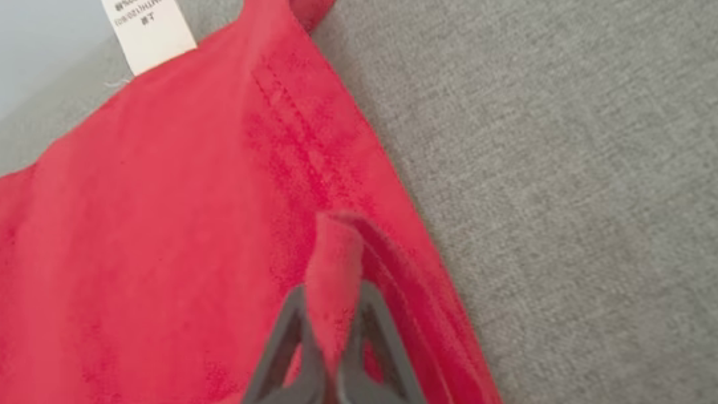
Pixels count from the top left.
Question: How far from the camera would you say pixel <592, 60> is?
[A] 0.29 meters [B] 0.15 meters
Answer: B

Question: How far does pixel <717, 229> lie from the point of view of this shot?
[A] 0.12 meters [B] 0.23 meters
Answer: A

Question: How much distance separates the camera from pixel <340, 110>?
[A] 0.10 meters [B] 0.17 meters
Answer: B

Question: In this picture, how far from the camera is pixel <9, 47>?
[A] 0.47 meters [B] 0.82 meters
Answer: A

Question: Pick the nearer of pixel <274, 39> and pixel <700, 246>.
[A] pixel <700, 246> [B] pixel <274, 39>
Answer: A

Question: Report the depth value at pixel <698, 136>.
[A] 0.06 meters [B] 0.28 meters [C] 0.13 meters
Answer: C

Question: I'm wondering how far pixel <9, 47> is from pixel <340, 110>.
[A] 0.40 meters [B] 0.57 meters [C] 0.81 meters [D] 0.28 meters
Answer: A

